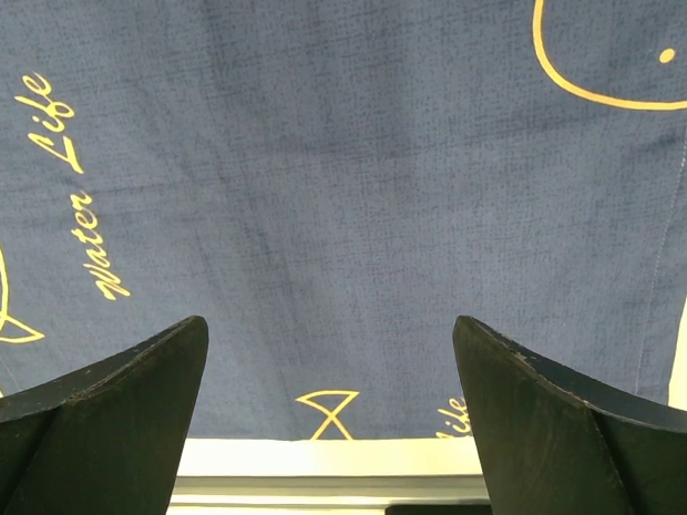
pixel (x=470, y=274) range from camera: 278 mm
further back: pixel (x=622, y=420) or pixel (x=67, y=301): pixel (x=67, y=301)
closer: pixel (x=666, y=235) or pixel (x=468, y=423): pixel (x=666, y=235)
